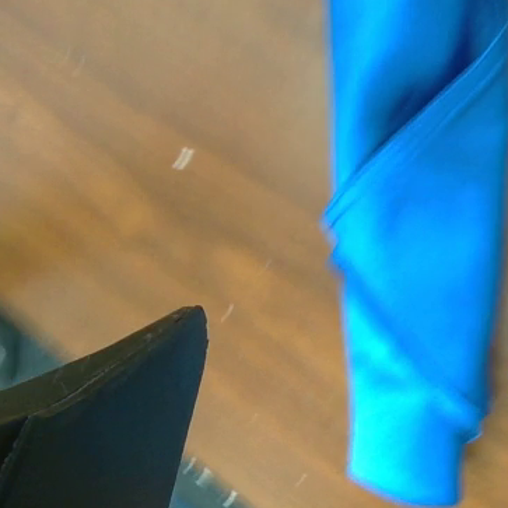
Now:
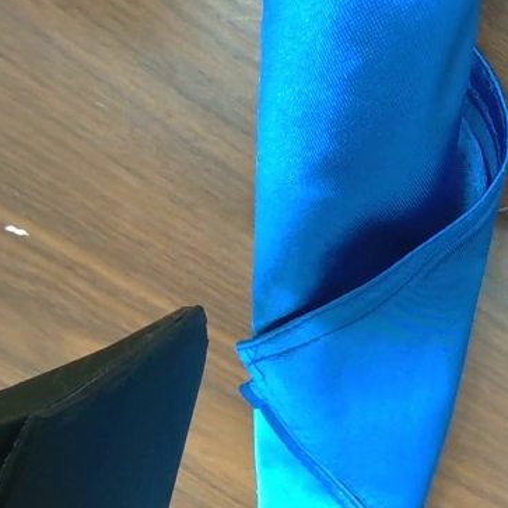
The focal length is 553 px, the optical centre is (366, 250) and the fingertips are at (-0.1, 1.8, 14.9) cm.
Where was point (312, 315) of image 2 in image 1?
[369, 166]
